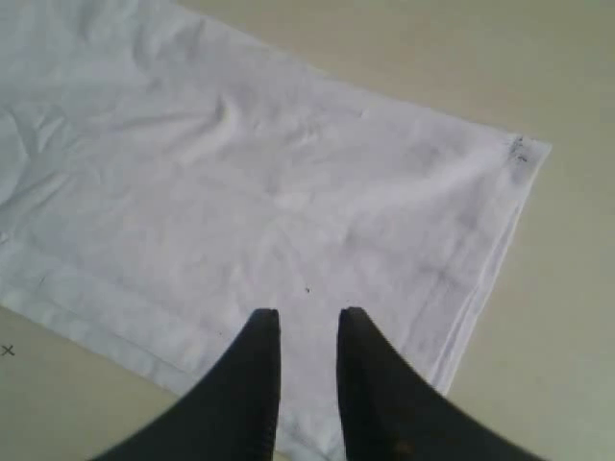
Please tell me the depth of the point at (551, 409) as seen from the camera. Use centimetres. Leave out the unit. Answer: 28.9
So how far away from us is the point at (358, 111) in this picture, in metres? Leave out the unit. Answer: 0.336
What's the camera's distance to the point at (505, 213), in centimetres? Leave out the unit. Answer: 31.6
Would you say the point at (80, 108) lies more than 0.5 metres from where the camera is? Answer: No.
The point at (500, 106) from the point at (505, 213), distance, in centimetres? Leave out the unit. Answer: 7.7
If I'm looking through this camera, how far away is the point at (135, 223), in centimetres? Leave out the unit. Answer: 32.6
